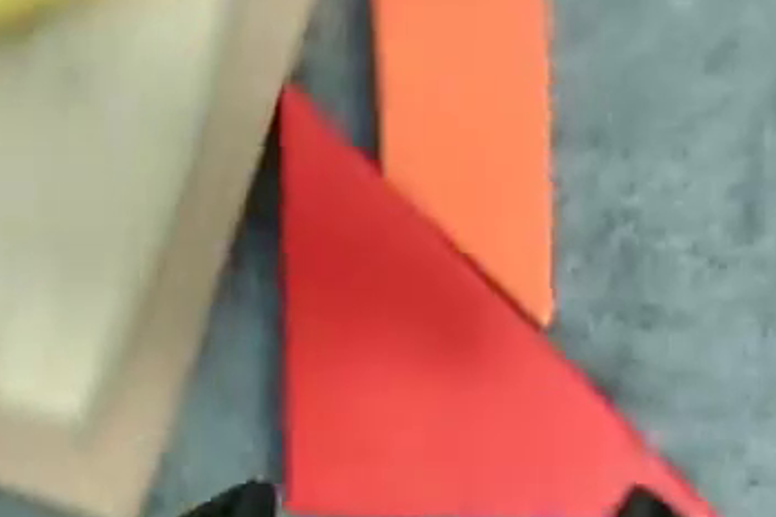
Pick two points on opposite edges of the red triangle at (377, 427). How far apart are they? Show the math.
Real span ≈ 4.7 cm
Opposite edges: (294, 512), (504, 301)
Span in pixels = √((504 − 294)² + (512 − 301)²) = 298 px
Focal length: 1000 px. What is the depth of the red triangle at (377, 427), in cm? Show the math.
Depth = focal length × real span / span in pixels = 1000 × 4.7 / 298 = 15.8 cm
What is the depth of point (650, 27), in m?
0.156
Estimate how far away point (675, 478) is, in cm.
16.2
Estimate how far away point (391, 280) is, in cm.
15.5
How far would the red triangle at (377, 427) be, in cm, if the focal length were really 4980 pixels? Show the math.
Depth = focal length × real span / span in pixels = 4980 × 4.7 / 298 = 78.5 cm
